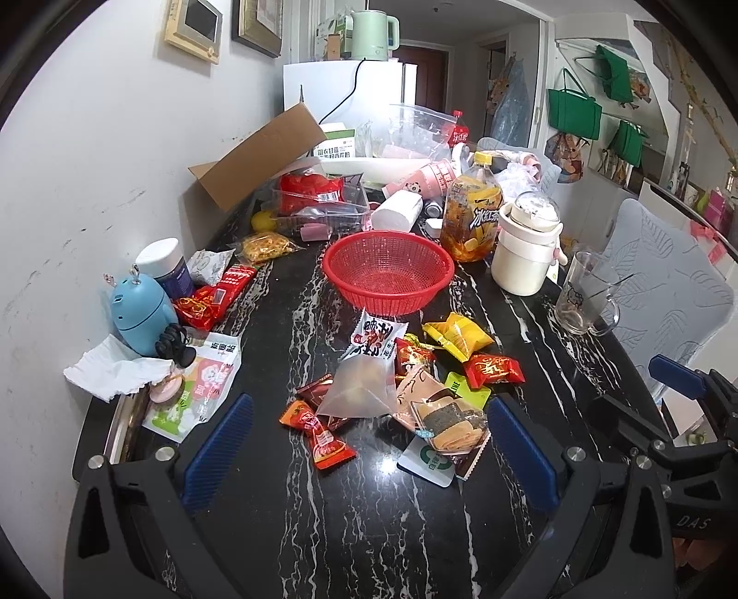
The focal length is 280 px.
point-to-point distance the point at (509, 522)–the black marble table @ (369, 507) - 5 inches
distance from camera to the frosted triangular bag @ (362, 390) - 9 inches
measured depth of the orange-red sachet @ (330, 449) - 9 inches
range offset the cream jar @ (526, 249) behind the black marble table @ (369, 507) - 6 inches
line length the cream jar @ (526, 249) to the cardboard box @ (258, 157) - 18 inches
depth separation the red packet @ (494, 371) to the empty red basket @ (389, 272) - 7 inches
